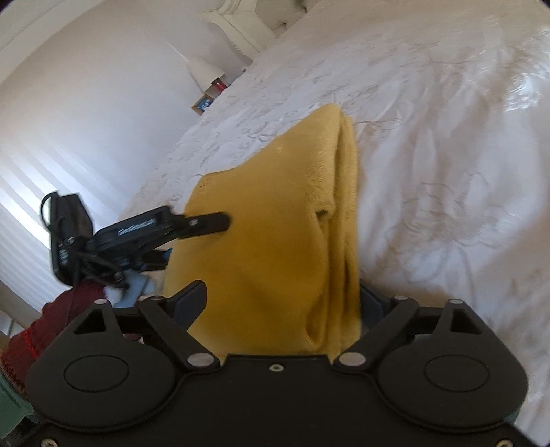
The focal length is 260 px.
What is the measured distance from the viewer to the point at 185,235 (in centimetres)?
18.2

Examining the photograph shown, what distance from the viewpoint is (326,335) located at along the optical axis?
4.16 inches

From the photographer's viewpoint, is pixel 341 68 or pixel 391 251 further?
pixel 341 68

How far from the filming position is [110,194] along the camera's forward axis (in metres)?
1.307

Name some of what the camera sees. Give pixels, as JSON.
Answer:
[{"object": "dark red sleeve", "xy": [45, 327]}]

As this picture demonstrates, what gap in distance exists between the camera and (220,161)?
419 mm

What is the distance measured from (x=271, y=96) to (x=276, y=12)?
89.9 cm

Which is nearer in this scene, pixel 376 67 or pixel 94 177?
pixel 376 67

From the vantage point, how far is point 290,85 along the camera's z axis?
0.462 metres

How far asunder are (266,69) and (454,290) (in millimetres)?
912

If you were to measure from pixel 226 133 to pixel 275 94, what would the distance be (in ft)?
0.453

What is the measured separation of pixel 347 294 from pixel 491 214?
8.2cm

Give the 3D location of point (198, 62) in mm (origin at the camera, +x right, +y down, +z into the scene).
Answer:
(-537, -1086, 1395)

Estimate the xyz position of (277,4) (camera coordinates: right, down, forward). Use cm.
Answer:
(-0.7, -108.3, 90.9)

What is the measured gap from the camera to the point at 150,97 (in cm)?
141.6

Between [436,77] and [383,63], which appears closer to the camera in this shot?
[436,77]

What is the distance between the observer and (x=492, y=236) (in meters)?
0.084

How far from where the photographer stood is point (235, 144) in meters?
0.426
